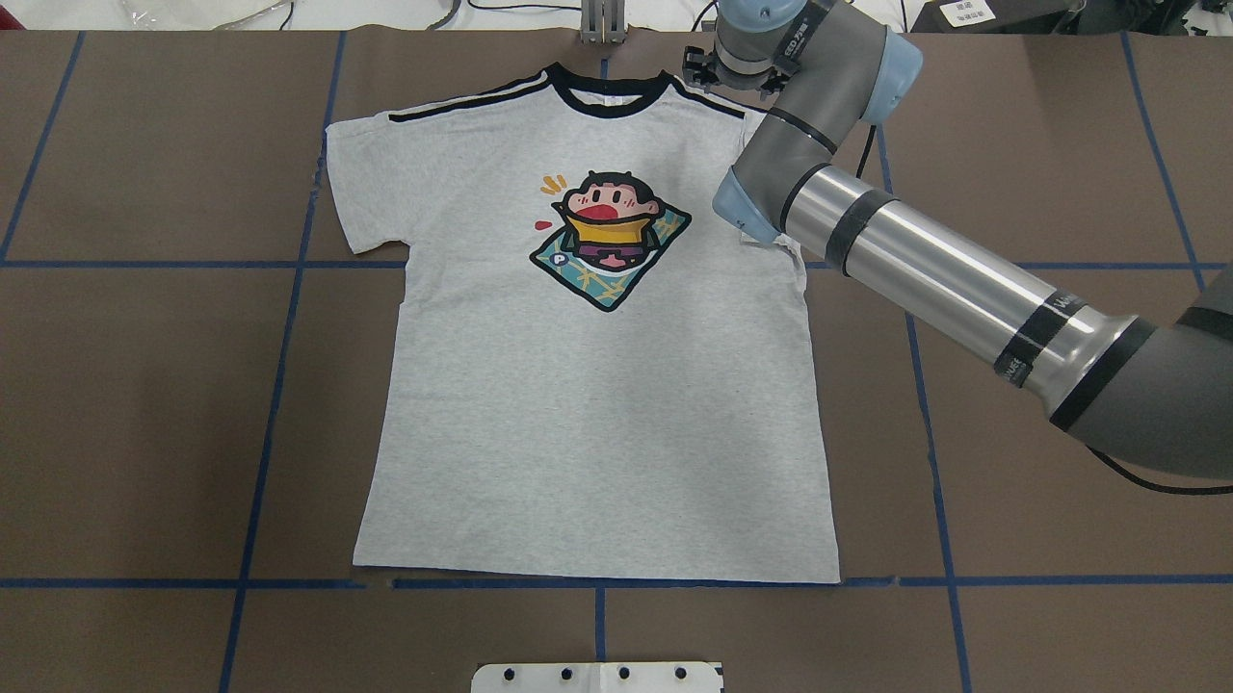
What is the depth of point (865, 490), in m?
0.80
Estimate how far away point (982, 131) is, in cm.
98.3
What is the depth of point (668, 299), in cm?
88.0
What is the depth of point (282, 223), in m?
0.92
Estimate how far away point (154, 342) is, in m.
0.85
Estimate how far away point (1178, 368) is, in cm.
43.3
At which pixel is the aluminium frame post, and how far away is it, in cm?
(602, 21), 99.2 cm
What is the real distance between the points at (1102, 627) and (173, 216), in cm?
125.6
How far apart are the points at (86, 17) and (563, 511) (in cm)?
121.4
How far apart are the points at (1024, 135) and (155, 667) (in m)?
1.29
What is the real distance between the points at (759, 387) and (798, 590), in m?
0.24
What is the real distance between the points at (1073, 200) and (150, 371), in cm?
124.3
